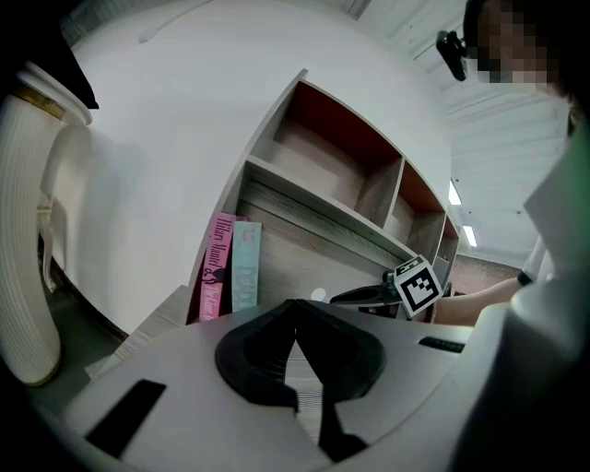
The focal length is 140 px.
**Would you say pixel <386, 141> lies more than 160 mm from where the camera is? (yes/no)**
Yes.

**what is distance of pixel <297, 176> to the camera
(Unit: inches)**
14 in.

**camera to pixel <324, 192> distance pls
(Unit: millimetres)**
370 mm.

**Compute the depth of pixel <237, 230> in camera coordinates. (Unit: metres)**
0.17 m.

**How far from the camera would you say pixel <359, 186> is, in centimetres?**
40 cm.

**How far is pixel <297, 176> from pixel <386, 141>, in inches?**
9 in.

